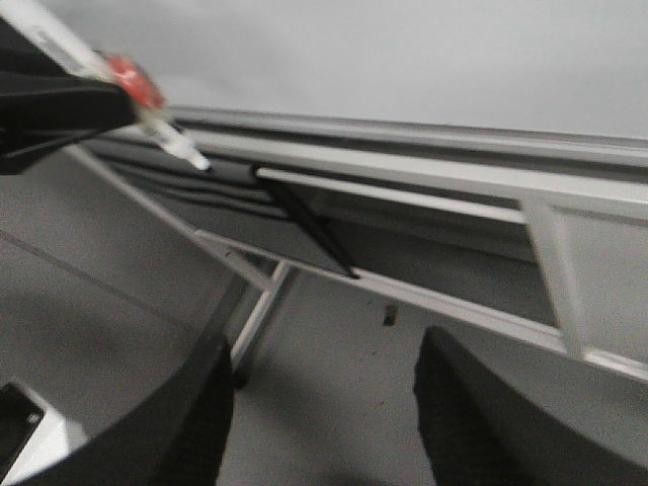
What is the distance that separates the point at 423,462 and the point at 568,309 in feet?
2.23

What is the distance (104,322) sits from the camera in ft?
3.54

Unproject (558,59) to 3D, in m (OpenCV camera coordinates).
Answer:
(0.110, -0.082, 0.238)

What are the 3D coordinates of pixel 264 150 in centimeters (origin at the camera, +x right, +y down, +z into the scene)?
(-6.2, -8.0, 48.4)

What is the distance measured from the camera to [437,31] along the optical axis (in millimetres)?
257

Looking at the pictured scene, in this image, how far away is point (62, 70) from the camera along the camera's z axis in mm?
221

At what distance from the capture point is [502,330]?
65.6cm

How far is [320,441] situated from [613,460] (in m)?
1.20

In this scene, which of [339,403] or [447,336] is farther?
[339,403]

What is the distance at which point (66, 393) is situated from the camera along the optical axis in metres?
1.06

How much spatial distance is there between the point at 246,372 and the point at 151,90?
1.21 metres

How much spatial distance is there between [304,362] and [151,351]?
37.9 cm

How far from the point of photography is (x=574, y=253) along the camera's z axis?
407 mm

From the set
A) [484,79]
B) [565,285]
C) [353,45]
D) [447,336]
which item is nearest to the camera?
[447,336]

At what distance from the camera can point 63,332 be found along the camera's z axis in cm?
100.8

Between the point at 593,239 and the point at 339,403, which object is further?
the point at 339,403

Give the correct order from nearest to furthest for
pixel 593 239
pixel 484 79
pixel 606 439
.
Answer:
pixel 484 79, pixel 593 239, pixel 606 439

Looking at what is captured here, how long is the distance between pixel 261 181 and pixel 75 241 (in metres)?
0.58

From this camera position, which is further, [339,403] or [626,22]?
[339,403]

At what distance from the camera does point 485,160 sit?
1.163 ft

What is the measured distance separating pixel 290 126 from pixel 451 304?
0.39 metres

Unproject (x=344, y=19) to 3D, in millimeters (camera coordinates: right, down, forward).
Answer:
(9, -119, 279)

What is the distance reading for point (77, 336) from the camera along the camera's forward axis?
1036mm
